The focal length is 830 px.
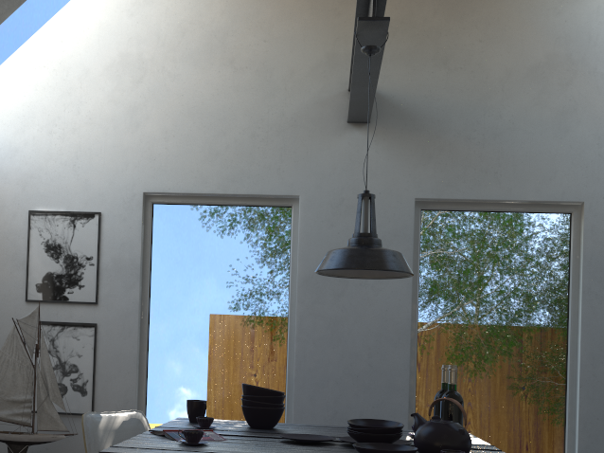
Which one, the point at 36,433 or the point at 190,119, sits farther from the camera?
the point at 190,119

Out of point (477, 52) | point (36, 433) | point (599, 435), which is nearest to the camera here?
point (36, 433)

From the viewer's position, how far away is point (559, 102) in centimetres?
522

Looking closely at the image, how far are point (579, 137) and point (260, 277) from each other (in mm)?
2069

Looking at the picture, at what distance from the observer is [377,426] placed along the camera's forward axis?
3.25 metres

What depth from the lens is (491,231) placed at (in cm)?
519

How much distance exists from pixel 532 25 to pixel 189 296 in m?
2.64

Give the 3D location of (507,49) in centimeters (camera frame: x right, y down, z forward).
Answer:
(123, -104, 528)

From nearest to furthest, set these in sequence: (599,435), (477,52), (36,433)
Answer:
1. (36,433)
2. (599,435)
3. (477,52)

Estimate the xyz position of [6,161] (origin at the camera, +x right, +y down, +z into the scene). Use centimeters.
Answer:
(-189, -42, 526)

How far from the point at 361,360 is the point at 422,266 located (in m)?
0.69

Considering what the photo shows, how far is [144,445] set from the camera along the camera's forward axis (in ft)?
9.66

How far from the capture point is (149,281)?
5.19 m

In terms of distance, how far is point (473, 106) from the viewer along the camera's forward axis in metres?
5.23

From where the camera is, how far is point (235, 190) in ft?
17.0

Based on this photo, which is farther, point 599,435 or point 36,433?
point 599,435

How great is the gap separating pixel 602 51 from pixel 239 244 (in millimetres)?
2438

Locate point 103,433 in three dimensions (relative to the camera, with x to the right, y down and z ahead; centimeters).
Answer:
(-100, 103, 400)

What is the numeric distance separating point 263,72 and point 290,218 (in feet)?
2.99

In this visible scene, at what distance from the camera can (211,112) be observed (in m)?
5.27

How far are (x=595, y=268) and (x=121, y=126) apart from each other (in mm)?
2991

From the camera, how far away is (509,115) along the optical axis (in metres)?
5.22

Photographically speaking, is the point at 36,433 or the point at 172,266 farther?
the point at 172,266
